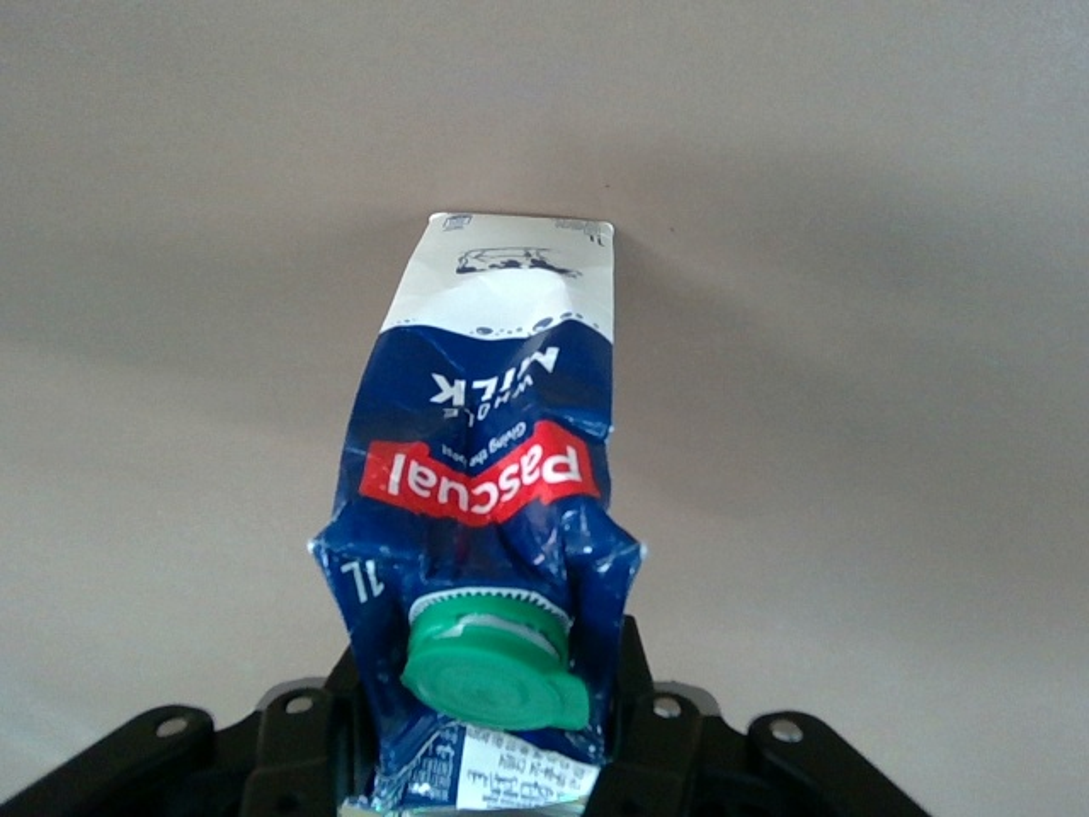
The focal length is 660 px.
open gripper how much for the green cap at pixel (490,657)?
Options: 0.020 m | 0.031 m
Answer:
0.031 m
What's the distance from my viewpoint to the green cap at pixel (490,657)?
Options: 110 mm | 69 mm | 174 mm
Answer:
110 mm
